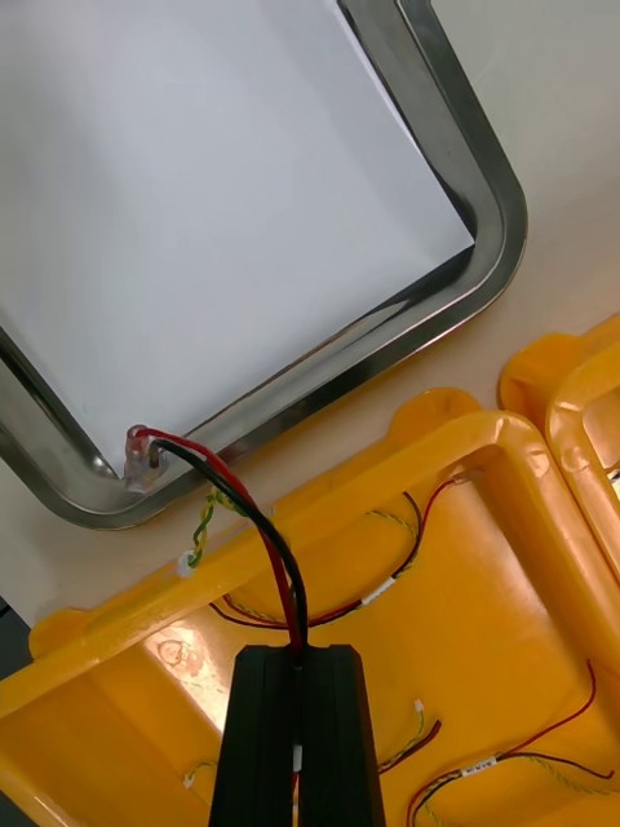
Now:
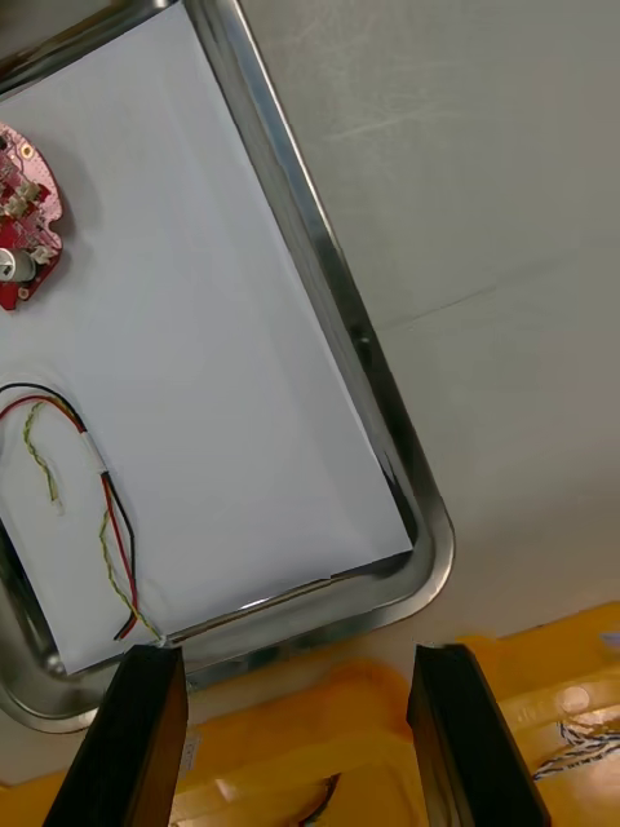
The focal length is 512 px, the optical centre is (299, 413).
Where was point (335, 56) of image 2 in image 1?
out of view
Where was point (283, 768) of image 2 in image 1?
[386, 475]
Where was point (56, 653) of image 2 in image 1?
[100, 456]
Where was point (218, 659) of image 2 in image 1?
[285, 406]
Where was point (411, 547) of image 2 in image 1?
[472, 241]
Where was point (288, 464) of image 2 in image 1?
[320, 175]
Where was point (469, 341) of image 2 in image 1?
out of view
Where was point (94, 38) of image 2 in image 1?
out of view
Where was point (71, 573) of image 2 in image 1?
[96, 362]
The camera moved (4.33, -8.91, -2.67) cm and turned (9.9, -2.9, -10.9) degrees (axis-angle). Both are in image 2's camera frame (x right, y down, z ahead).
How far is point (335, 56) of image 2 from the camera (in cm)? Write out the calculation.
In image 1: out of view, so can't triangulate
Depth by eye ≈ 24.8 cm
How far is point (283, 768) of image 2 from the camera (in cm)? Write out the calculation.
In image 1: (386, 475)
Lens distortion: small
With the camera's turn undone = (386, 475) rotated by (-9.9, 2.9, 10.9) degrees = (394, 587)
Parallax in y = 587 - 768 = -181 px
Pixels from centre = 587 - 413 = 174 px
Depth = (focal length * move down - pixels from centre * move ahead) / parallax = (512 * (-8.91) - 174 * (-2.67)) / (-181) = (-4561.92 - (-464.58)) / (-181) = -4097.34 / (-181) = 22.6 cm
